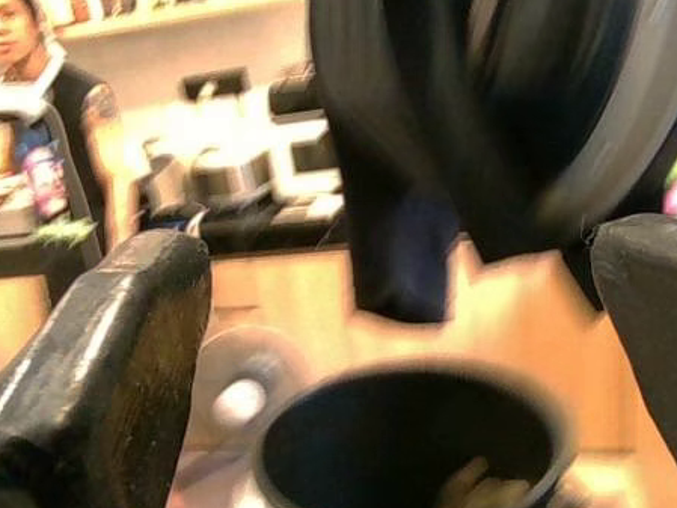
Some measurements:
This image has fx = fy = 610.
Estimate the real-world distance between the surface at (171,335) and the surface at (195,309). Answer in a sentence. The surface at (171,335) and the surface at (195,309) sit about 12 mm from each other.
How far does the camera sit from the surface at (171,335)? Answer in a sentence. Measured from the camera, the surface at (171,335) is 78 mm away.
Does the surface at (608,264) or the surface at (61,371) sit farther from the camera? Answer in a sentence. As for the surface at (608,264) and the surface at (61,371), the farther away is the surface at (608,264).
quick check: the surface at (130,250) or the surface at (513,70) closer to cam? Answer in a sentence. Of the two, the surface at (130,250) and the surface at (513,70), the one nearest the camera is the surface at (130,250).
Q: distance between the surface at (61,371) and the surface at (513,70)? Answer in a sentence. Between the surface at (61,371) and the surface at (513,70), the distance is 339 mm.
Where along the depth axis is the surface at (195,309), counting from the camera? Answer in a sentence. Seen from the camera, the surface at (195,309) lies at a depth of 90 mm.
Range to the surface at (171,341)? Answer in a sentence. Along the camera's viewing axis, the surface at (171,341) is 79 mm out.
